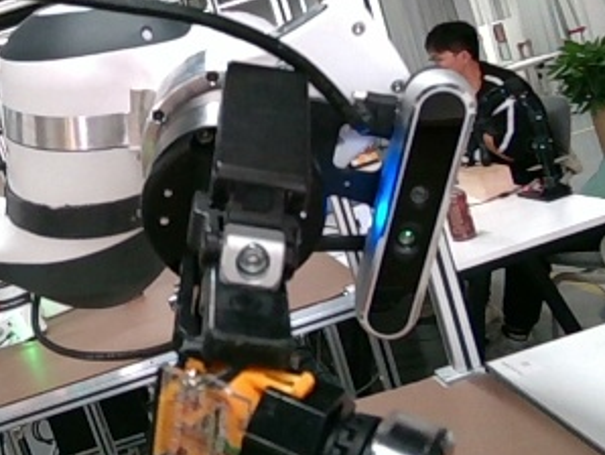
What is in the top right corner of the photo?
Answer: A green leafy plant
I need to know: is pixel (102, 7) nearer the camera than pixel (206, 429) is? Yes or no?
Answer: No.
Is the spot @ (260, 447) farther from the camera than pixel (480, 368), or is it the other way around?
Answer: pixel (480, 368)
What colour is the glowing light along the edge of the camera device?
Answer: Blue
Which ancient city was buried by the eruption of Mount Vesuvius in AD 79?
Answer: Pompeii was buried by the eruption of Mount Vesuvius in AD 79.
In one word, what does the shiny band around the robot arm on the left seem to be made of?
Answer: Metal
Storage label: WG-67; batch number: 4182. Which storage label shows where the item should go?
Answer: The item should go to the place labelled WG-67.
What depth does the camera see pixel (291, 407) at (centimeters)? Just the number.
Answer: 23.9
